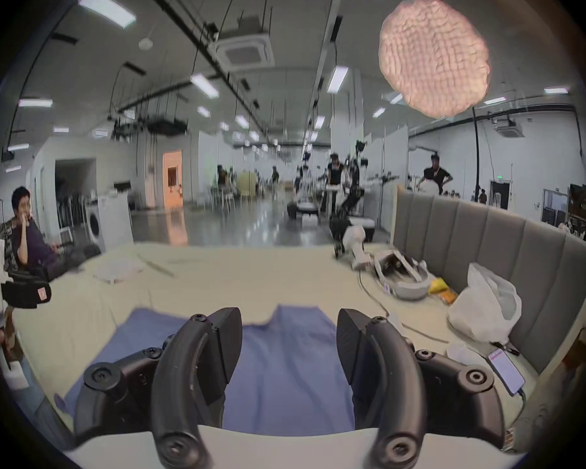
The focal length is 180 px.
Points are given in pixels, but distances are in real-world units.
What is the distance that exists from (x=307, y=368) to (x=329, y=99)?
7.121 metres

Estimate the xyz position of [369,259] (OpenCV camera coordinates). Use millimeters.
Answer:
(339, 110, 763)

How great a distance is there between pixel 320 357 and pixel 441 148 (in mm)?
8229

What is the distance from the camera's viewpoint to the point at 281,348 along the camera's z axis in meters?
0.378

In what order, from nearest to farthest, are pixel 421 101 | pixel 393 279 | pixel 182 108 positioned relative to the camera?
pixel 393 279 → pixel 421 101 → pixel 182 108

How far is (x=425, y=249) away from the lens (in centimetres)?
72.8

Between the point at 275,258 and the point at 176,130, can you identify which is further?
the point at 176,130

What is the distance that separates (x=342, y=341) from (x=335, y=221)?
2.601 m

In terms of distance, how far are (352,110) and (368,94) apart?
1.076 metres

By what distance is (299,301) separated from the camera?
57.5 centimetres

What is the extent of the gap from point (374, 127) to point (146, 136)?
8.619m

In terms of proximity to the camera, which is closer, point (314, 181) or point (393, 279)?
point (393, 279)

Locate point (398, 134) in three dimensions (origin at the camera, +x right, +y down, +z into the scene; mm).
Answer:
(1653, -1551, 2281)

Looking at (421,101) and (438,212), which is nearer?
(438,212)

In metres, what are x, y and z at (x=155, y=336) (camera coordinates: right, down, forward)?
(-0.366, 0.275, 0.350)

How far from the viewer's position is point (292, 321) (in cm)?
43.9

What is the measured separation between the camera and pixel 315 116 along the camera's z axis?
6017 millimetres

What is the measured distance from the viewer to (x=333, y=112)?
198.57 inches

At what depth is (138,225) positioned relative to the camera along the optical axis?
11.784 feet

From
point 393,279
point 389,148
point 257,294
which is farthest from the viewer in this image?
point 389,148

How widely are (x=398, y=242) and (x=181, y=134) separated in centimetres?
766.2

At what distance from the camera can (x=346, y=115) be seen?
5.029 meters

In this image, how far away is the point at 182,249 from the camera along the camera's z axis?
3.171 ft
